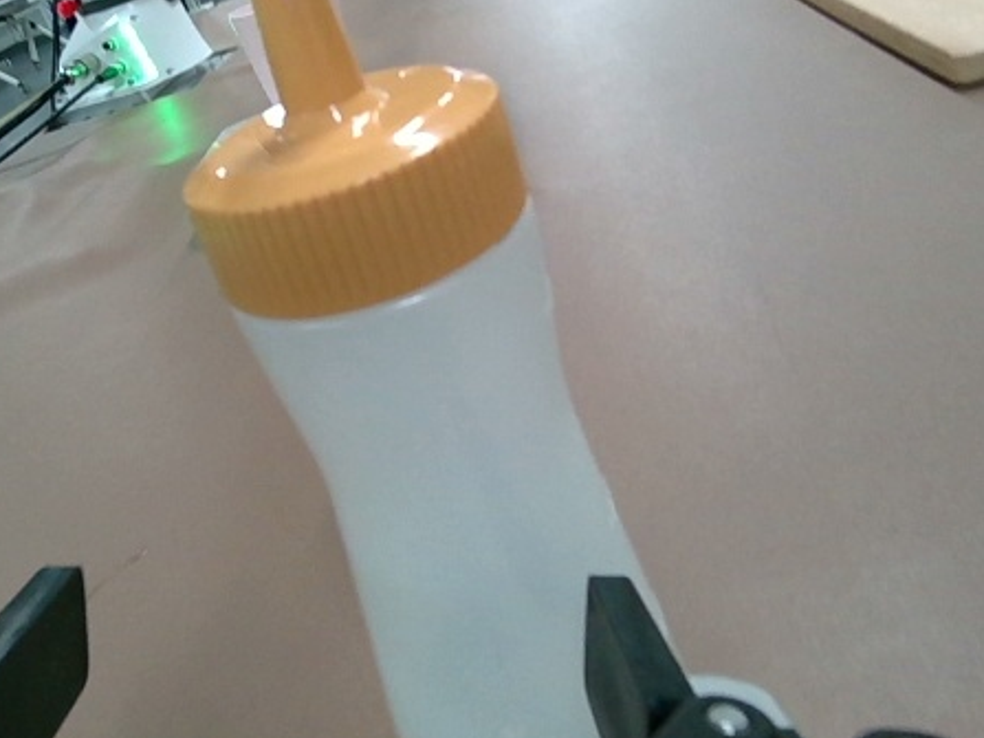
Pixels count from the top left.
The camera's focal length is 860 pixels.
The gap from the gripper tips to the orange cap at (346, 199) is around 8.7 cm.
